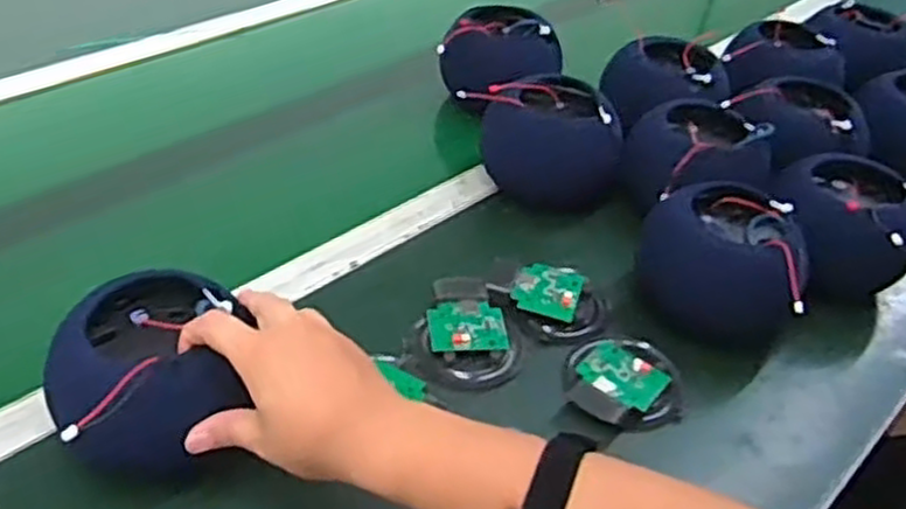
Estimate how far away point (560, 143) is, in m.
0.752
